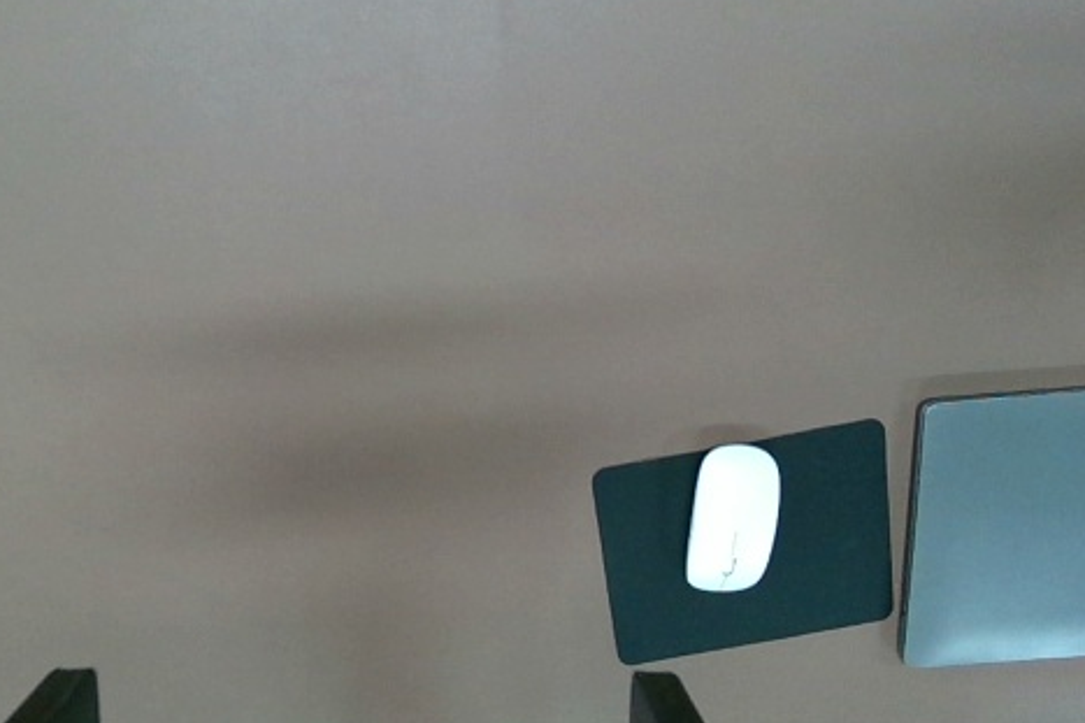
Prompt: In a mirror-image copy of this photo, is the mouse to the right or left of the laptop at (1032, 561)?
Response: right

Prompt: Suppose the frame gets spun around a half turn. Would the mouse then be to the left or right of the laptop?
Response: right

